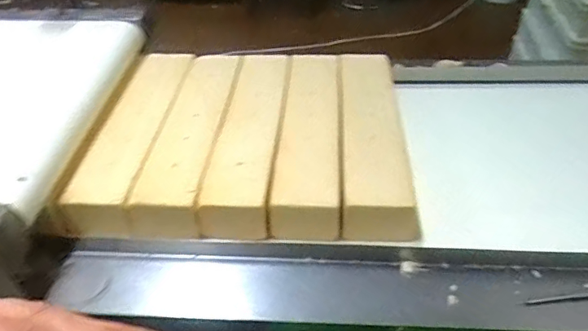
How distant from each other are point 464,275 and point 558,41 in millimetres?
1860

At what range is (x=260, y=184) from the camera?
23.06 inches

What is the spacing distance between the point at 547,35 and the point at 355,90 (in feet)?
5.475

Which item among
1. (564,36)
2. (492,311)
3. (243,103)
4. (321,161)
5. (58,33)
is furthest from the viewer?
(564,36)

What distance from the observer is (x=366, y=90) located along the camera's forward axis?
2.344 ft

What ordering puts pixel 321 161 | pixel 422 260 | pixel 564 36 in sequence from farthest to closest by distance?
pixel 564 36 > pixel 321 161 > pixel 422 260

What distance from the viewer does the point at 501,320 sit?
1.605 feet

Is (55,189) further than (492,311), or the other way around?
(55,189)

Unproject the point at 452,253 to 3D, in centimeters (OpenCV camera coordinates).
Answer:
(17.2, 9.6, 55.0)

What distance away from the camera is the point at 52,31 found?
31.38 inches

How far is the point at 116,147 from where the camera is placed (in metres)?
0.640

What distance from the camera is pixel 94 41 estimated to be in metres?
0.795

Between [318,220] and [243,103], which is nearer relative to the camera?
[318,220]

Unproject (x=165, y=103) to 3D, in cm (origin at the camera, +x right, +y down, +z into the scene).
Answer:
(-18.3, -8.8, 72.3)

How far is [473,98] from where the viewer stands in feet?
2.959

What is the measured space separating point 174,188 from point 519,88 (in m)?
0.616

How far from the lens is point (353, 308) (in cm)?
50.6

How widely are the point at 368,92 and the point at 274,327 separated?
14.13 inches

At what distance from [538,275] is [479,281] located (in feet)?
0.207

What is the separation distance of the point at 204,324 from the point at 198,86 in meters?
0.383

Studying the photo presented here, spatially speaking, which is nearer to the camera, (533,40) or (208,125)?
(208,125)

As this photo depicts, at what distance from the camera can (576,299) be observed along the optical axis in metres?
0.507

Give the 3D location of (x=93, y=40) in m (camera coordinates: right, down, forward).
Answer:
(-0.315, -0.196, 0.796)
